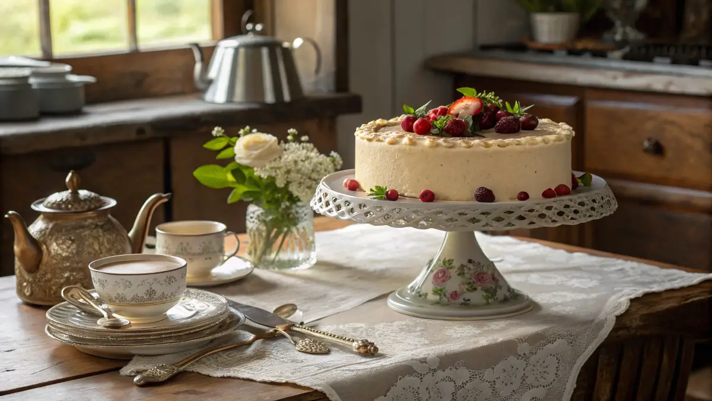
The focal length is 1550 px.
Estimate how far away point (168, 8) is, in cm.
274.9
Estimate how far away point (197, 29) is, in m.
2.829
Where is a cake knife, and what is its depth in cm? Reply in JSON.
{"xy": [303, 330], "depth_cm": 159.0}
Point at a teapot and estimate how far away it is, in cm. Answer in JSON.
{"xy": [72, 240], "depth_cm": 167.9}
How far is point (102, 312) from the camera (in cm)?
156.0
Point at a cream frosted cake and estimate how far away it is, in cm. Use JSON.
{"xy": [466, 154], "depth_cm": 162.9}
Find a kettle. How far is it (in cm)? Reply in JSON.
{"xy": [251, 68], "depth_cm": 258.7}
